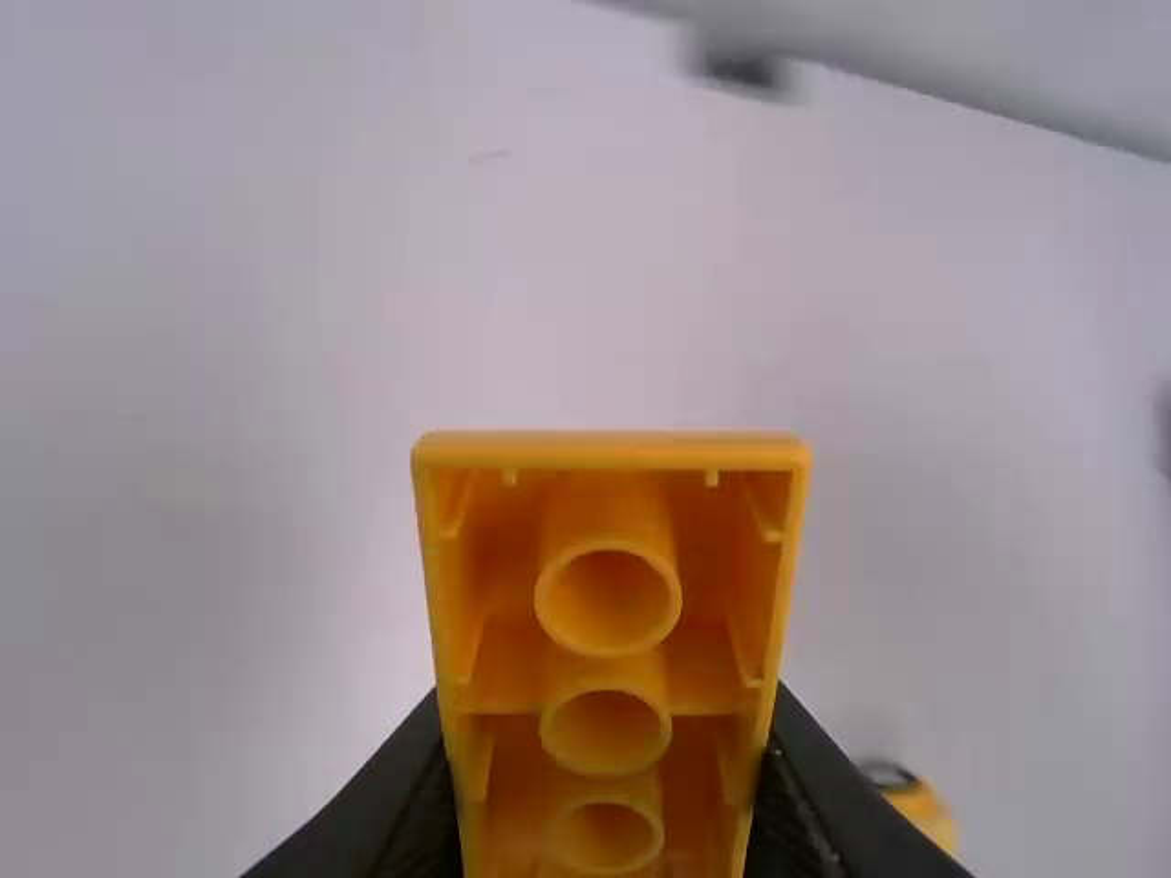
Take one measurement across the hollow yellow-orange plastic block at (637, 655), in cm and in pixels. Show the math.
True size ≈ 3.4 cm
Endpoints: (434, 655), (778, 655)
Size in the image = 778 - 434 = 344 px
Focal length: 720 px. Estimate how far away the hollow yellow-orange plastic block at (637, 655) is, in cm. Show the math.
Distance from the camera = focal length * true size / size in the image = 720 * 3.4 / 344 = 7.1 cm
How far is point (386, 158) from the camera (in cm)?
27.5
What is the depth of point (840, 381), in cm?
36.4
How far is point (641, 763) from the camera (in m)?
0.076
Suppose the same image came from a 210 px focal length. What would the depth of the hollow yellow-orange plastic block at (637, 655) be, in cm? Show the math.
Distance from the camera = focal length * true size / size in the image = 210 * 3.4 / 344 = 2.1 cm
